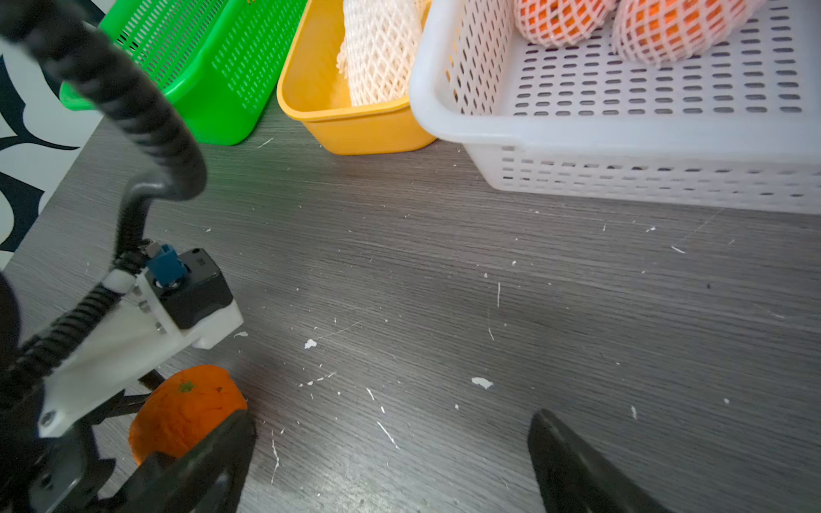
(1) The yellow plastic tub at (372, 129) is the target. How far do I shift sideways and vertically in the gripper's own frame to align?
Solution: Aligning the claw with the yellow plastic tub at (372, 129) in the gripper's own frame takes 21 mm left and 71 mm up.
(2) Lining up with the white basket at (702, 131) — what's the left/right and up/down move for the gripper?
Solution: 104 mm right and 81 mm up should do it.
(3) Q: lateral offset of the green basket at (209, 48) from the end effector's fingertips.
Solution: My estimate is 172 mm left.
